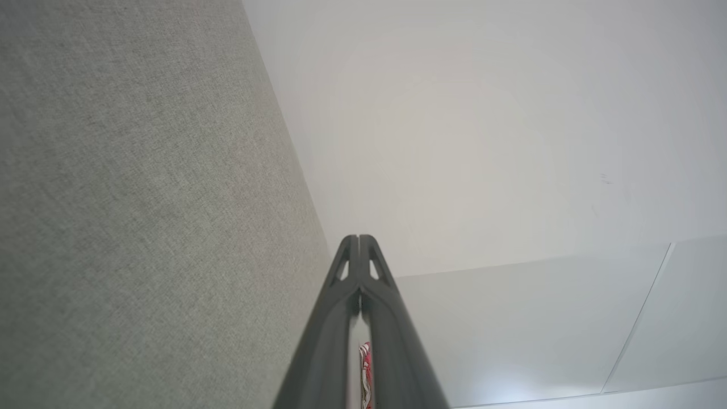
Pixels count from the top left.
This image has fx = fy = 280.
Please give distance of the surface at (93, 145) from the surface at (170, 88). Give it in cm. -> 8 cm
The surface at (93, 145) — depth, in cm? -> 14 cm
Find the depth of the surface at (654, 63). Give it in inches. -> 17 in
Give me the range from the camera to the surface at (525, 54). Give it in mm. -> 451 mm
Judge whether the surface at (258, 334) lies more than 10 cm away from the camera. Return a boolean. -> True
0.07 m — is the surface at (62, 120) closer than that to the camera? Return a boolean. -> False
